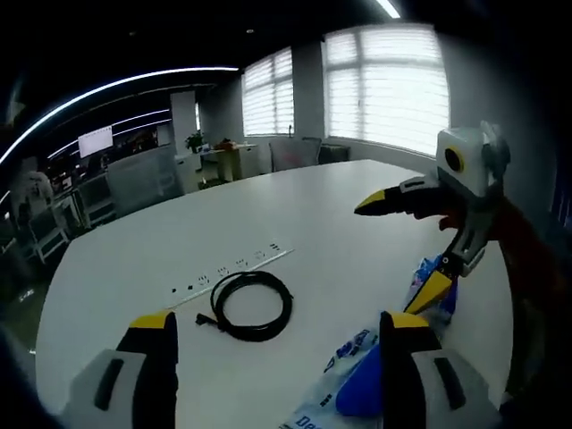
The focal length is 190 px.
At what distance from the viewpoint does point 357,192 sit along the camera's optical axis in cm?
73.2

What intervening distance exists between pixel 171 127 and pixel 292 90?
3.870 metres

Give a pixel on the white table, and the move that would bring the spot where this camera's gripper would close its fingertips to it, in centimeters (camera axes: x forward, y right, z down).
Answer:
(134, 259), offset (24.0, -36.7, 3.0)

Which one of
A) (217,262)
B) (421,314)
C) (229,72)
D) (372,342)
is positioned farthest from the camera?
(229,72)

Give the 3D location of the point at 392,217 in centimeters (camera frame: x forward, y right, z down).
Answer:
(52.8, 35.3, -3.1)

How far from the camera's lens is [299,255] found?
1.274 ft

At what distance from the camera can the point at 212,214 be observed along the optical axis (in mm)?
577

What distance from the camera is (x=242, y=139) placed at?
423.6 centimetres

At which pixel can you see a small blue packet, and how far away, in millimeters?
(424,269), 278 millimeters

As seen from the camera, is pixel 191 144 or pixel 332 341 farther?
pixel 191 144

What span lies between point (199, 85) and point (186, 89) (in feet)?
1.673

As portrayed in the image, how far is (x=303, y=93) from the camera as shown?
244.4 centimetres

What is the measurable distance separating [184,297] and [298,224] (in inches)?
13.03

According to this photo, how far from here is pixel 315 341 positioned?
0.218 meters

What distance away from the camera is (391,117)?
1.649 meters

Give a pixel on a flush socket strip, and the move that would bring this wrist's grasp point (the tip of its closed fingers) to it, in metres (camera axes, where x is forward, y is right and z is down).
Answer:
(232,266), offset (0.234, -0.094, 0.027)

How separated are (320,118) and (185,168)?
216.9 centimetres

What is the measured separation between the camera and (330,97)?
7.121 feet

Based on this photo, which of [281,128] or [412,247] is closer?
[412,247]

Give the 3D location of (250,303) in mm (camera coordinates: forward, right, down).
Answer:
(280, -49, 120)

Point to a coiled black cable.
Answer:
(250, 304)
